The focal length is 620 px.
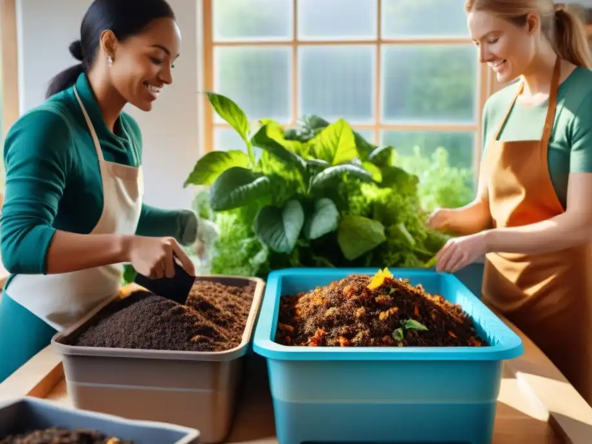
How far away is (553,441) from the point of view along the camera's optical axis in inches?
33.4

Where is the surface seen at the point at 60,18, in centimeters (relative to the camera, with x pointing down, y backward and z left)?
(-80, -243, 93)

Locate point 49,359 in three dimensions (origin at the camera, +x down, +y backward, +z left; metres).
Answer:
(0.24, -1.10, 0.44)

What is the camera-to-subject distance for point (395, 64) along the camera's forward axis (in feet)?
8.40

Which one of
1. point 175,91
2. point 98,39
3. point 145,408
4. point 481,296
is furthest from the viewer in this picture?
point 175,91

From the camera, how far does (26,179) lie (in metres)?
0.96

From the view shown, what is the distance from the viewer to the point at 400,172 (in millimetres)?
1591

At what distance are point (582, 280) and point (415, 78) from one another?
52.1 inches

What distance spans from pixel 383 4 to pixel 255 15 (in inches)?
20.9

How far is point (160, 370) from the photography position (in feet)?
2.65

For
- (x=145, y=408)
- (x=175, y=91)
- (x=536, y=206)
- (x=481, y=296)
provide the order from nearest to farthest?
1. (x=145, y=408)
2. (x=536, y=206)
3. (x=481, y=296)
4. (x=175, y=91)

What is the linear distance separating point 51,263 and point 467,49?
6.78 feet

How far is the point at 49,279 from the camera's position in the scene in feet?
3.77

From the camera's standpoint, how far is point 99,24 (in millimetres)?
1123

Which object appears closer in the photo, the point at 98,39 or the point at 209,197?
the point at 98,39

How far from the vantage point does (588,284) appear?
4.85 feet

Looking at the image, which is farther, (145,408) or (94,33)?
(94,33)

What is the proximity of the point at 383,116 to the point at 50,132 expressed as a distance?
1776mm

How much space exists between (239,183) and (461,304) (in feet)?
1.93

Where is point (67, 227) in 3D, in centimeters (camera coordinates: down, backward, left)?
(1, -111, 41)

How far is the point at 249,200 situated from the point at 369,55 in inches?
54.1

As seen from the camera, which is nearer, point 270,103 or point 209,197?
point 209,197

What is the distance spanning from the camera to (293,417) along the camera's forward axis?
2.66 ft
